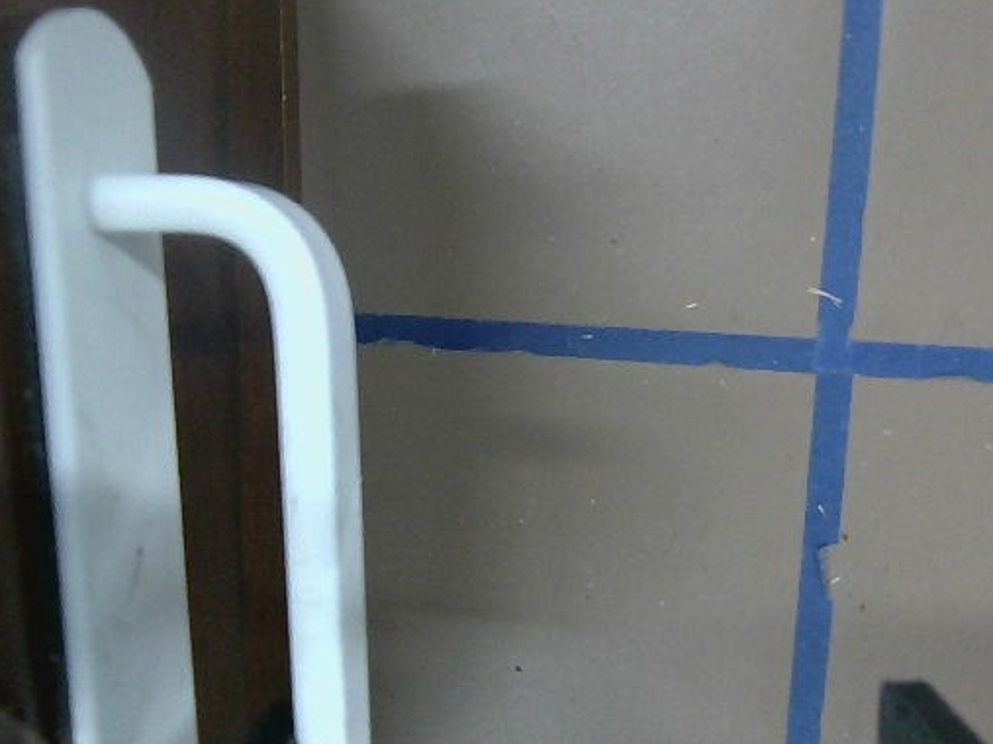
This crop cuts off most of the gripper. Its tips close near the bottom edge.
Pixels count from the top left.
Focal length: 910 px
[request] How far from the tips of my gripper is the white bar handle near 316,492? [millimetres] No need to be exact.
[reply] around 66 mm
